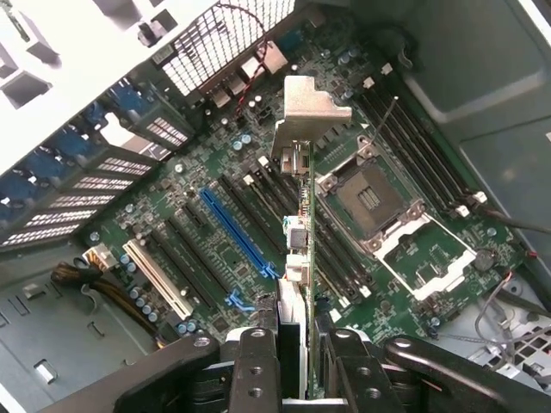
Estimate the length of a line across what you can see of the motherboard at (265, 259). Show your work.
Real size ≈ 31.1 cm
Edges: (174, 334), (432, 123)
Size in pixels = sqrt((432 - 174)^2 + (334 - 123)^2) = 333 px
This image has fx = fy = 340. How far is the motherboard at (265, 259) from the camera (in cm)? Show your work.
Distance = focal length * real size / size in pixels = 340 * 31.1 / 333 = 31.8 cm
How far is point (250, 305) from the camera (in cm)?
31.5
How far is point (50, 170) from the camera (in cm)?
19.3
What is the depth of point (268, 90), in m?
0.308
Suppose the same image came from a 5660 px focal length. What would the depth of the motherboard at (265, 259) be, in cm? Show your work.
Distance = focal length * real size / size in pixels = 5660 * 31.1 / 333 = 528.6 cm
